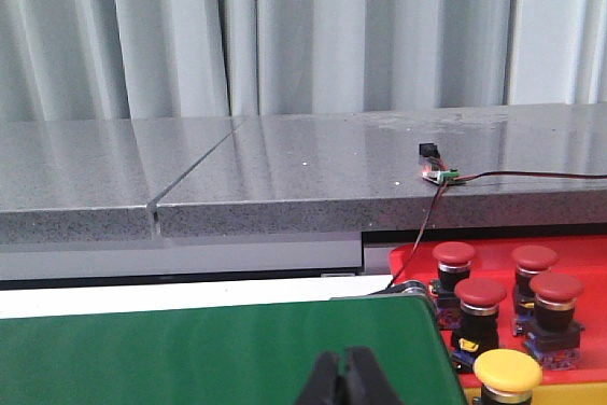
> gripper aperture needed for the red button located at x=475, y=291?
0.036 m.
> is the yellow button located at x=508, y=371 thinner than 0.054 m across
Yes.
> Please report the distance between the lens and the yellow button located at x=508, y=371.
0.308 m.
